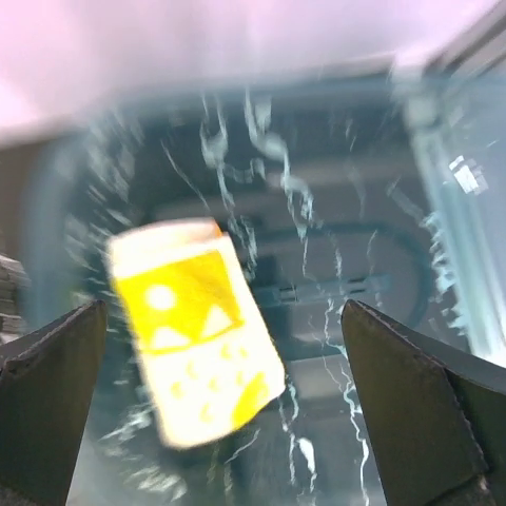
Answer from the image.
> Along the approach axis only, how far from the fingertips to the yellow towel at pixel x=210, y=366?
2.8 centimeters
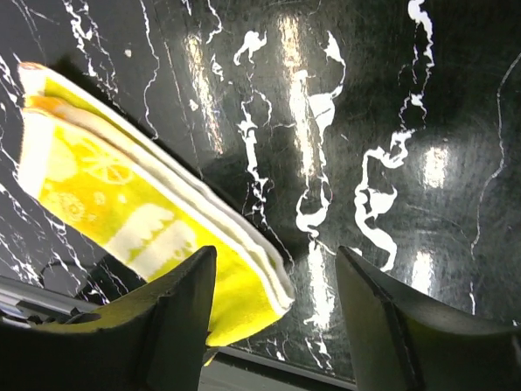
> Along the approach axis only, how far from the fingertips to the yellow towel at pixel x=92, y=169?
10.8 centimeters
